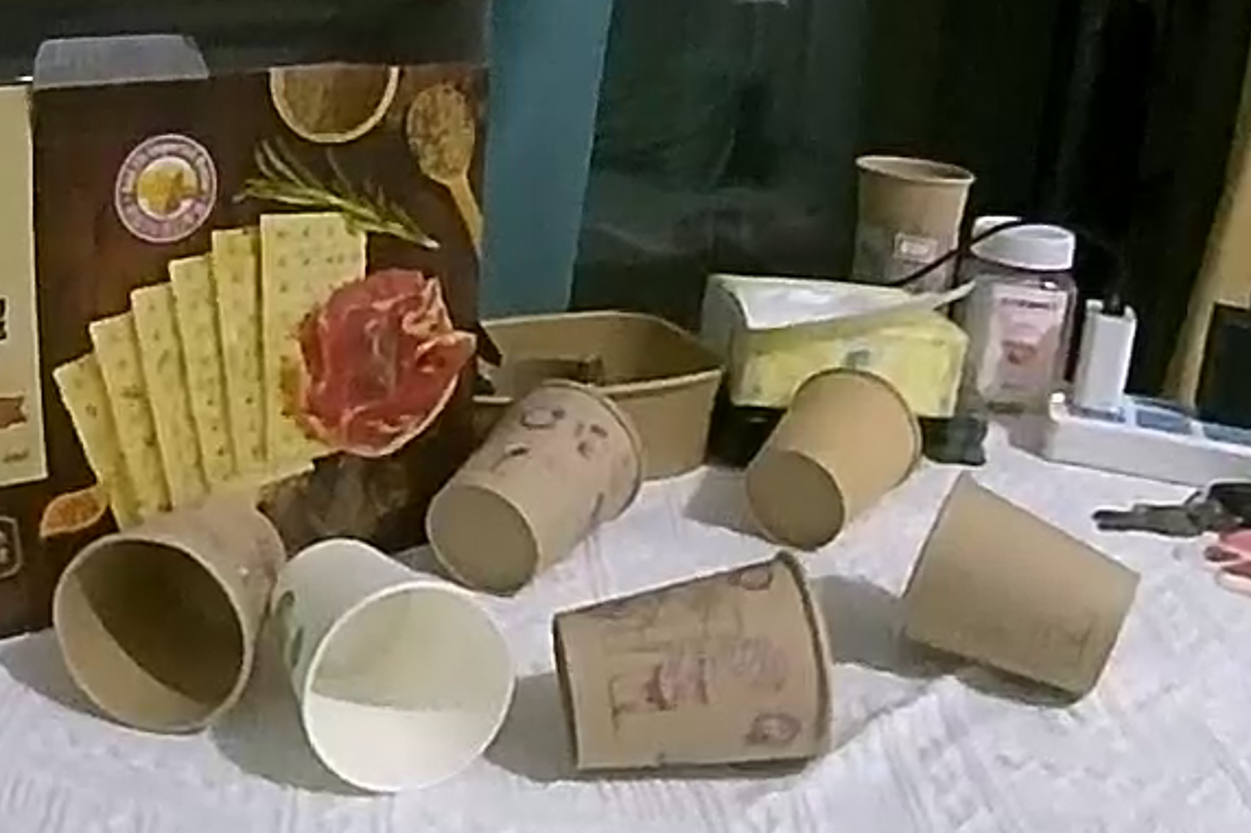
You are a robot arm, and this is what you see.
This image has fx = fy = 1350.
If you stood in front of the camera facing into its lens, which hand would be on the side of the white cup at pixel (401, 672): right or left?
Answer: Right.
Suppose a toss meant for the white cup at pixel (401, 672) hit the printed brown cup at pixel (705, 672) instead. Did it go wide to the left or right of the target, as seen by the camera?
Answer: Right.
